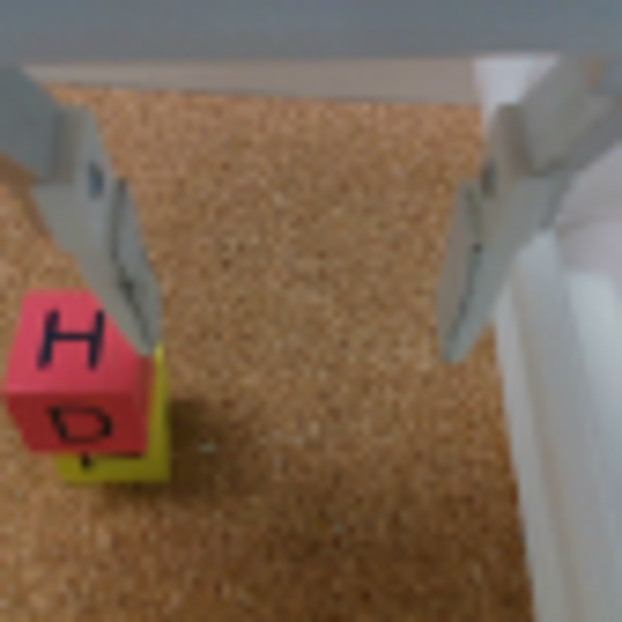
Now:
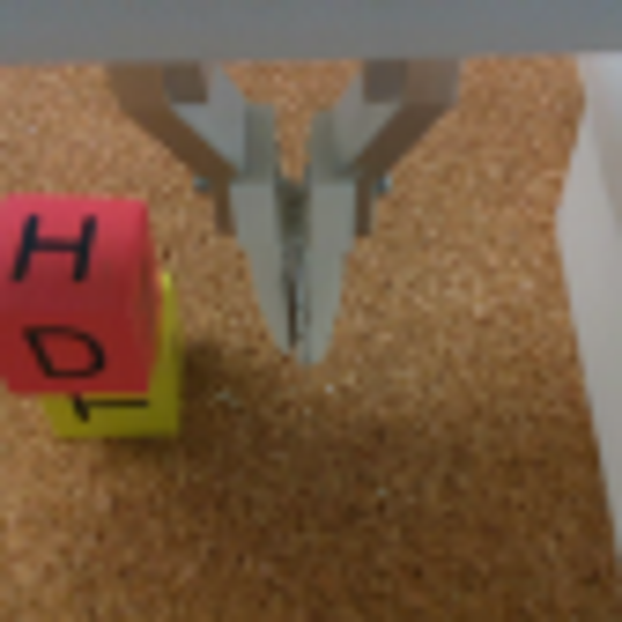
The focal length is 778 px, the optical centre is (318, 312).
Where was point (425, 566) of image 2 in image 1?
[374, 590]
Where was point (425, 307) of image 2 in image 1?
[379, 365]
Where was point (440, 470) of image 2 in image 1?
[388, 508]
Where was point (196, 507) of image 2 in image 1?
[183, 542]
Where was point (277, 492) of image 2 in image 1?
[251, 529]
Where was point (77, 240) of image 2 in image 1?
[90, 331]
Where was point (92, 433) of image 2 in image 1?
[94, 479]
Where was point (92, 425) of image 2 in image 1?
[94, 473]
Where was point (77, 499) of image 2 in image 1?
[83, 538]
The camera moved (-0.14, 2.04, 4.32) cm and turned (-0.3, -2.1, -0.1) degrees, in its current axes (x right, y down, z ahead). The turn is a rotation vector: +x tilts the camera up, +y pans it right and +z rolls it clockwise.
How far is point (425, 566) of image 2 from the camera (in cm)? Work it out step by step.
Same point in image 1: (374, 590)
Lens distortion: small
Without the rotation = (374, 590) rotated by (0.3, 2.1, 0.1) degrees = (402, 586)
Shift in x = 402 − 425 = -23 px
Pixels from centre = 402 − 318 = 84 px
Depth = (focal length × move right − pixels from centre × move ahead) / shift = (778 × (-0.14) − 84 × 4.32) / (-23) = (-108.92 − 362.88) / (-23) = -471.8 / (-23) = 20.5 cm
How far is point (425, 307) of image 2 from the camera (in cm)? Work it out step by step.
Same point in image 1: (379, 365)
Lens distortion: small
Without the rotation = (379, 365) rotated by (0.3, 2.1, 0.1) degrees = (408, 361)
Shift in y = 361 − 307 = 54 px
Pixels from centre = 361 − 312 = 49 px
Depth = (focal length × move down − pixels from centre × move ahead) / shift = (778 × 2.04 − 49 × 4.32) / 54 = (1587.12 − 211.68) / 54 = 1375.44 / 54 = 25.5 cm
